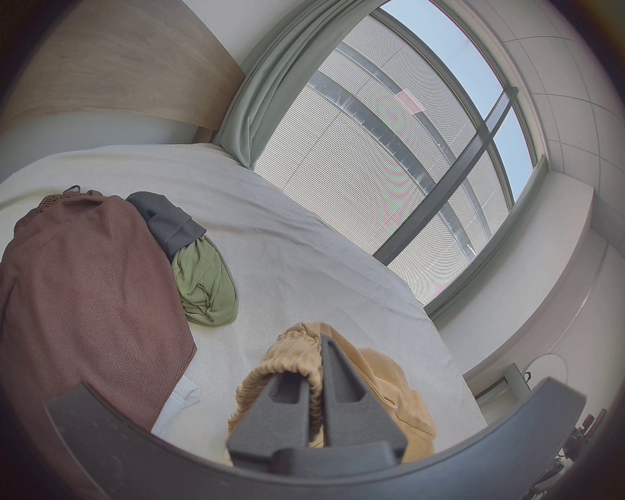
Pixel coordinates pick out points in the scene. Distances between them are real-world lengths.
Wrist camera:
Question: Checking: how far is the spot at 183,232 from the spot at 435,211? Roughly is fine.
Answer: 1597 millimetres

Question: How far is it from the spot at 432,344 over to the spot at 236,143? Roughly is fine.
Answer: 1538 millimetres

Question: I'd like the distance from the camera to the spot at 382,322. Roughly is fine.
Answer: 532 millimetres

Question: Please determine how far apart the spot at 421,264 and the spot at 382,322 are. Roughly is fine.
Answer: 1265 millimetres

Question: What depth does the camera see the spot at 391,301 at? Roughly is fine.
Answer: 759 millimetres

Question: Which sits closer to the camera, the spot at 432,344 or the spot at 435,211, in this frame?
Answer: the spot at 432,344

Question: Verify: the spot at 183,232 has smaller depth from the camera than the spot at 421,264. (yes/no)
Answer: yes

Question: Is the spot at 236,143 at less than 400 millimetres from the camera? (yes/no)
Answer: no

